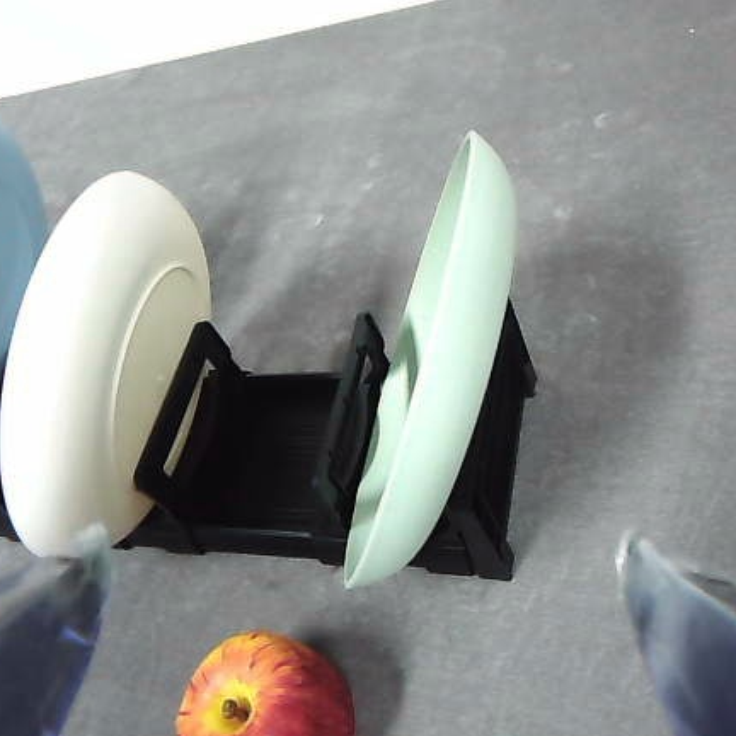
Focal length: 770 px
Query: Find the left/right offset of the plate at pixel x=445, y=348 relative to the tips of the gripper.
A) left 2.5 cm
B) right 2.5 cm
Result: B
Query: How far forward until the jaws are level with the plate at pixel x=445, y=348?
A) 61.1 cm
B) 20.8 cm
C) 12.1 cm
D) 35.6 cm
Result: C
